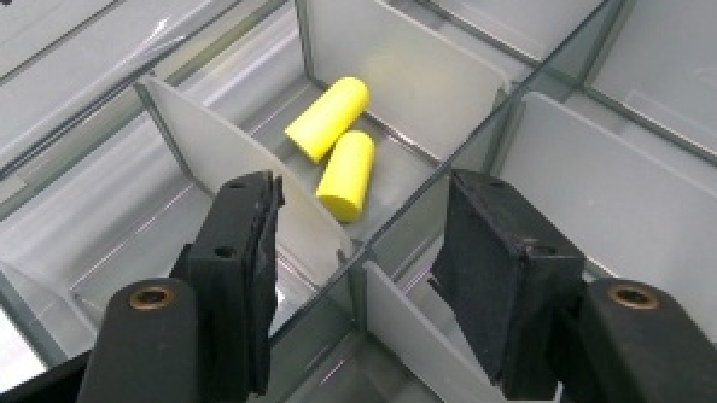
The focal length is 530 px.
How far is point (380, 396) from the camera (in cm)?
11.8
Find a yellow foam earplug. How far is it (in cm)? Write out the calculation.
Pixel: (334, 112)
Edges: (299, 147), (363, 84)
Size in the image = √((363 - 299)² + (147 - 84)²) = 90 px
Actual size ≈ 2.5 cm
Depth = focal length · actual size / size in the image = 530 · 2.5 / 90 = 14.7 cm
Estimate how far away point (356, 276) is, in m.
0.09
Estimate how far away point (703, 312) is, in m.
0.11
